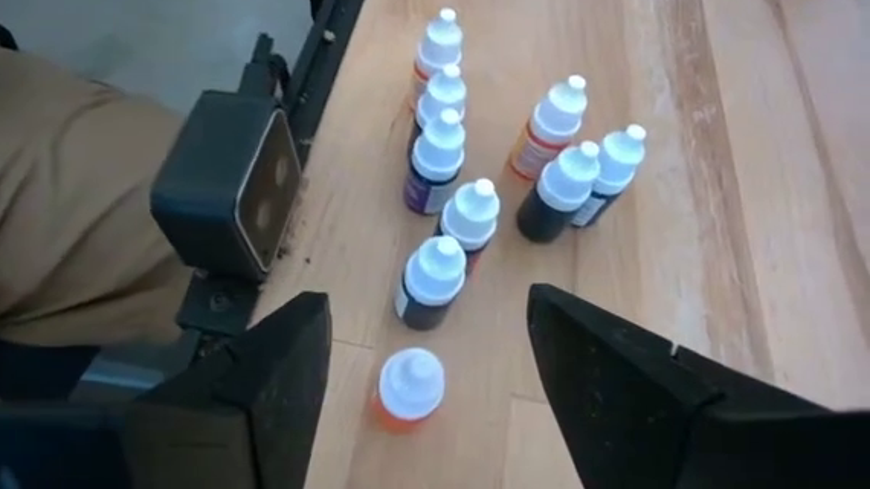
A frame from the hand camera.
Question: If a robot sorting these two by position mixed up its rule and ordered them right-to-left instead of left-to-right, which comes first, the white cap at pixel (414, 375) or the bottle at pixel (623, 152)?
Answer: the bottle

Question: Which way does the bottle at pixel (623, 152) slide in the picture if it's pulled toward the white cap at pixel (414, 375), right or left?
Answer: left

